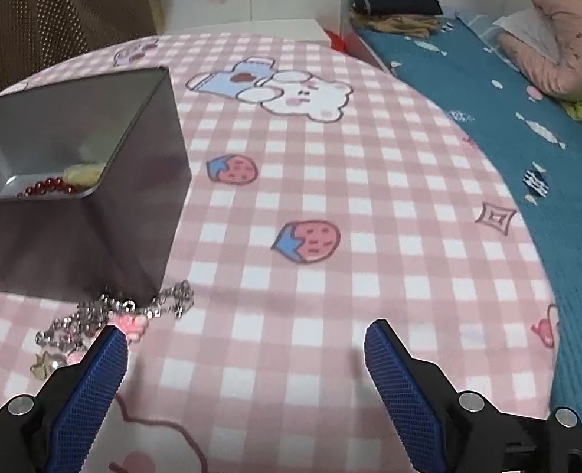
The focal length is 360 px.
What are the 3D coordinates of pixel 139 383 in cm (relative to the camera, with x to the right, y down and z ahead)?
(-5.8, 5.9, 12.7)

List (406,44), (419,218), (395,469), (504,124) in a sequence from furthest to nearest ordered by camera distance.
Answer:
1. (406,44)
2. (504,124)
3. (419,218)
4. (395,469)

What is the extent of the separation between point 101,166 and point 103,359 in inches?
5.75

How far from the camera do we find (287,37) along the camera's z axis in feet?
3.96

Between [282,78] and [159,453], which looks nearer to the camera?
[159,453]

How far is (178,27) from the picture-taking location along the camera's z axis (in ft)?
4.33

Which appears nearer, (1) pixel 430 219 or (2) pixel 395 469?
(2) pixel 395 469

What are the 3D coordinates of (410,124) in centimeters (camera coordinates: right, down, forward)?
(8.8, -7.9, 24.5)

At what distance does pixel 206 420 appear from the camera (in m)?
0.12

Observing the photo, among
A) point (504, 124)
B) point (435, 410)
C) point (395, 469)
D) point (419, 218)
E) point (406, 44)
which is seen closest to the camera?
point (435, 410)

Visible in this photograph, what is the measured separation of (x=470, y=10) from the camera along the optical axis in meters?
1.32

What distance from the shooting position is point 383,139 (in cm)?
23.2

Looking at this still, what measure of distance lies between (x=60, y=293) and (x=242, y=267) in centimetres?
8.7

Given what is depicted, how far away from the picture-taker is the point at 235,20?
1340mm

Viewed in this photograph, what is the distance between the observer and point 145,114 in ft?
0.43

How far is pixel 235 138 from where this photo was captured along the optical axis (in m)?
0.23

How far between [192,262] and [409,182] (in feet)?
0.42

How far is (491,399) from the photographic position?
0.12 meters

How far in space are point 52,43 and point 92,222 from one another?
80.1 centimetres

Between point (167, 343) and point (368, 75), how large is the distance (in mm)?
271

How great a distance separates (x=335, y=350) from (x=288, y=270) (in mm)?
43

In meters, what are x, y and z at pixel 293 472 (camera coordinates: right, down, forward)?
(0.003, 0.082, 0.109)

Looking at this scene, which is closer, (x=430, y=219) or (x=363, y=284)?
(x=363, y=284)
